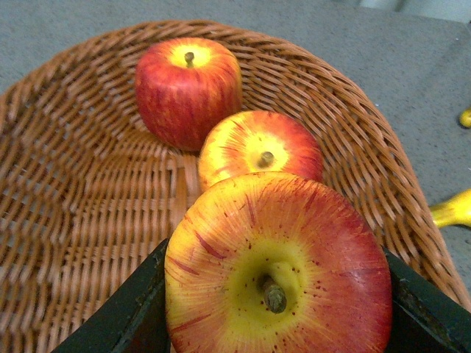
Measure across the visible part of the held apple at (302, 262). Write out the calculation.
Real span ≈ 5.6 cm
Edge pixels: (165, 262), (385, 262)
Span in pixels = 385 - 165 = 220 px
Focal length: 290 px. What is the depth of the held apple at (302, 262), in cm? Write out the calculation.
Distance from the camera = focal length * real span / span in pixels = 290 * 5.6 / 220 = 7.4 cm
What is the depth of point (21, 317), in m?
0.147
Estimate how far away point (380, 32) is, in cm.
38.1
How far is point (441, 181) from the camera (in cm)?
25.1
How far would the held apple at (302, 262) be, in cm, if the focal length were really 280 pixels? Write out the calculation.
Distance from the camera = focal length * real span / span in pixels = 280 * 5.6 / 220 = 7.1 cm
